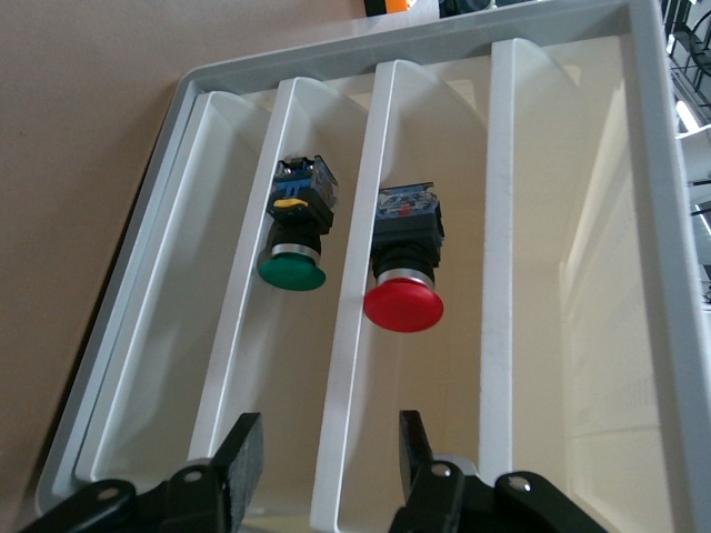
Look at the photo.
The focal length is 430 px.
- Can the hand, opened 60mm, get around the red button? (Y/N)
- Y
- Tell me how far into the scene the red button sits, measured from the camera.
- 201mm
